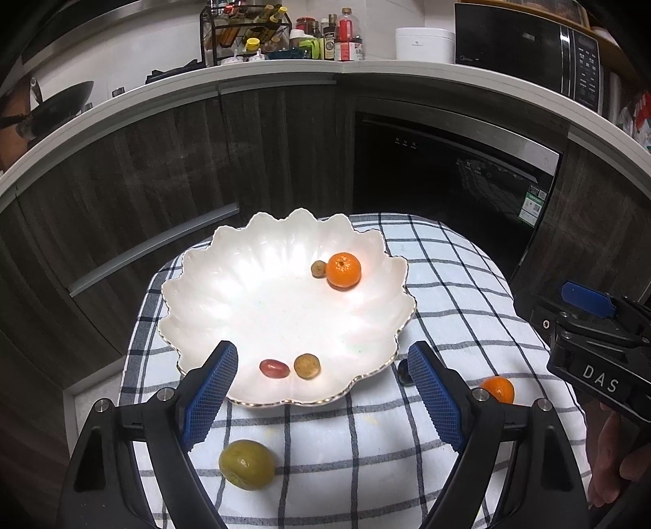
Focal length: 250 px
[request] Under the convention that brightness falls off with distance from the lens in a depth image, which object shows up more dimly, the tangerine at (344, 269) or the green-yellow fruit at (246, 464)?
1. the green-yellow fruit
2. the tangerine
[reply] 2. the tangerine
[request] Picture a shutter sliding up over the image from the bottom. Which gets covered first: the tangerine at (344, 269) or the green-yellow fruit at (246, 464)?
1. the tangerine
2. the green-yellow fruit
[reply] 2. the green-yellow fruit
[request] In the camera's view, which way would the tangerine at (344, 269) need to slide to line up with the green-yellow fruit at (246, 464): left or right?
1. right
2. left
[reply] 2. left
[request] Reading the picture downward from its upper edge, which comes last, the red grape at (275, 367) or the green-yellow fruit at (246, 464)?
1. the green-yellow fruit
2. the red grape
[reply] 1. the green-yellow fruit
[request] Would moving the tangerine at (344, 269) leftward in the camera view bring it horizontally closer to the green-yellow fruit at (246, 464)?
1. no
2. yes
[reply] 2. yes
